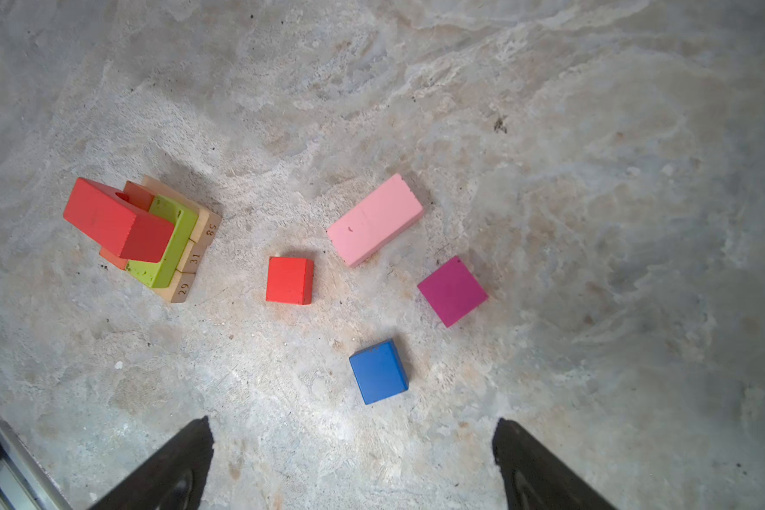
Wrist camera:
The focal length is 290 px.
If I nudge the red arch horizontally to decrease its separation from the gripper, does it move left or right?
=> right
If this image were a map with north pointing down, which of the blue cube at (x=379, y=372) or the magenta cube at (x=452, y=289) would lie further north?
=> the blue cube
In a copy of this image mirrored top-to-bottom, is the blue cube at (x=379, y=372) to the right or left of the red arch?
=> right
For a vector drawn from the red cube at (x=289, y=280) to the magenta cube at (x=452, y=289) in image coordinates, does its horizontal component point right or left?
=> right
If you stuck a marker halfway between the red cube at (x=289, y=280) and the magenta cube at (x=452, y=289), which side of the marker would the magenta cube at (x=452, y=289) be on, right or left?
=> right
